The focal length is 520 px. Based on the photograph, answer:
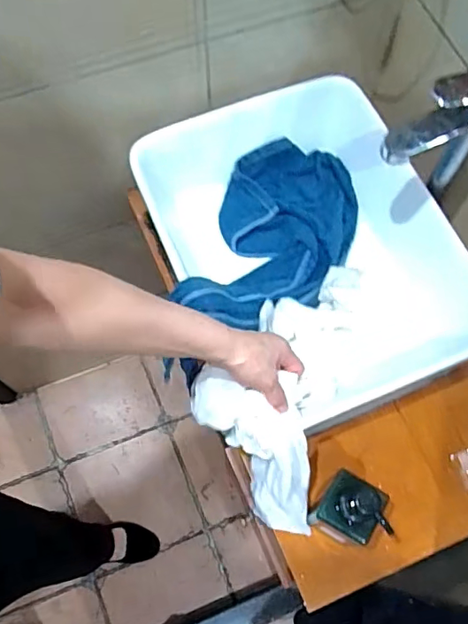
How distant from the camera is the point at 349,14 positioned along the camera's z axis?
0.764m

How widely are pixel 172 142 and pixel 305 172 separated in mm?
209

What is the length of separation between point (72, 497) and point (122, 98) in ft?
3.064

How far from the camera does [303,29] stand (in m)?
0.764

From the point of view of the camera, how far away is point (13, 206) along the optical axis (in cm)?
80.8

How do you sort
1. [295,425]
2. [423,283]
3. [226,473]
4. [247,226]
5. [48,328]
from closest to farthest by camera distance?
[48,328] < [295,425] < [423,283] < [247,226] < [226,473]

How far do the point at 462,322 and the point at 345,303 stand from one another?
15.5 centimetres

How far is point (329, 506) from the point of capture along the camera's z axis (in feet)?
1.923

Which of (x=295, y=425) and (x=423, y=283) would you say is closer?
(x=295, y=425)

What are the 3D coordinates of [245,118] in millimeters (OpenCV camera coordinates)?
(18, -277, 804)

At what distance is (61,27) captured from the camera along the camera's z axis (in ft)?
2.143

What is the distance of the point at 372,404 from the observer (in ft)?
2.342

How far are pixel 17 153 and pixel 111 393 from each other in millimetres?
765

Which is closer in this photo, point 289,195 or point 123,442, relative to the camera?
point 289,195

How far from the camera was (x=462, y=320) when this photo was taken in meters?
0.670

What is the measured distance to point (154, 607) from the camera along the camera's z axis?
1.174 meters

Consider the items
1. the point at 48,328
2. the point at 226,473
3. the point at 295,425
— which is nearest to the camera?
the point at 48,328

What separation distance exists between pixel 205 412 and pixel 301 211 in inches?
14.29

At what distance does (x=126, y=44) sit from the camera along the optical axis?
0.696 meters

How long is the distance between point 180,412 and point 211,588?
44.6 cm

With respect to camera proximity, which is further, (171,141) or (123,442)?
(123,442)

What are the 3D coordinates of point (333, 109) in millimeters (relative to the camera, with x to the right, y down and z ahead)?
(149, -294, 815)

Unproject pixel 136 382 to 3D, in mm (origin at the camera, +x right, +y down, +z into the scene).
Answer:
(-259, 193, 1388)
